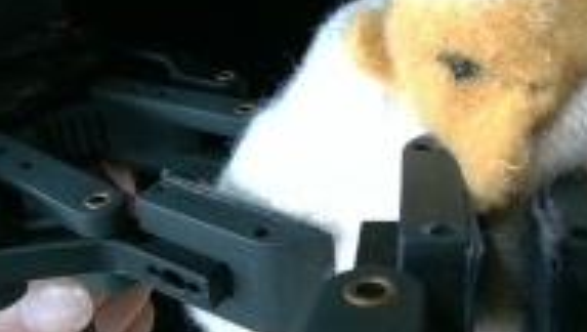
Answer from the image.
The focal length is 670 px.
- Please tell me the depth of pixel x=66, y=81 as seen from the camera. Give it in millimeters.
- It's roughly 194mm from the lens.
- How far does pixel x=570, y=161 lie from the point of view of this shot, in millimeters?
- I'd say 89mm.
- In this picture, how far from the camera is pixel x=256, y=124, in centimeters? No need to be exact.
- Roughly 15cm.
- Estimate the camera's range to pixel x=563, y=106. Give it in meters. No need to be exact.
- That's 0.09m.
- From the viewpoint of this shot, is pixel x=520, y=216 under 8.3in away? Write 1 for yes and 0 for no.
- 1
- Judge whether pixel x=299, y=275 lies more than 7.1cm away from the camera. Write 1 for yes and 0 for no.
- 1
